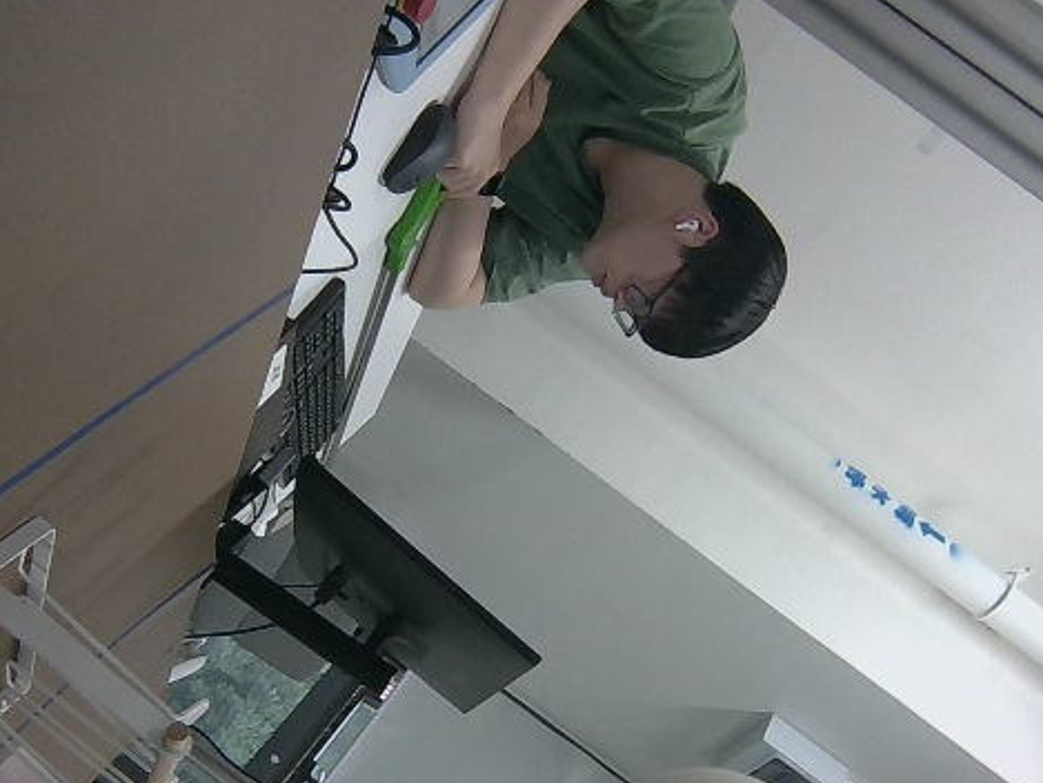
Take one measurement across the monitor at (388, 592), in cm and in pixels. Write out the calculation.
Actual span ≈ 31.2 cm
Opposite edges: (295, 511), (499, 689)
Apparent span = √((499 − 295)² + (689 − 511)²) = 271 px
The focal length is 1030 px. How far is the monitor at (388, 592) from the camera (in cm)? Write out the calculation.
Depth = focal length × actual span ÷ apparent span = 1030 × 31.2 ÷ 271 = 118.6 cm
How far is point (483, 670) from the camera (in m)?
1.171
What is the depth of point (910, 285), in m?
2.518
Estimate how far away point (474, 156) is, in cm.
118.0
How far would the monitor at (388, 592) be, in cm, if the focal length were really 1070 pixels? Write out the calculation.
Depth = focal length × actual span ÷ apparent span = 1070 × 31.2 ÷ 271 = 123.2 cm
